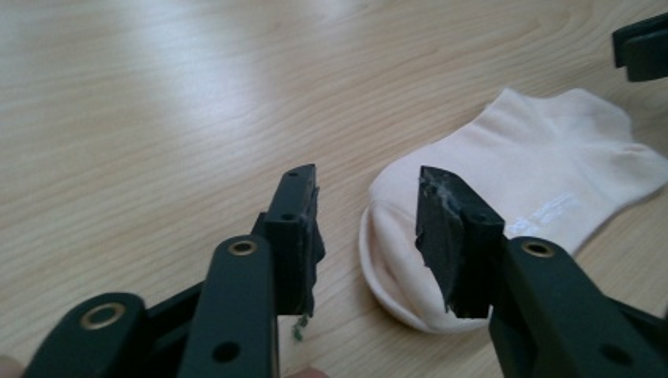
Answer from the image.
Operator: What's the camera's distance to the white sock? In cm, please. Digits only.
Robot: 18.0
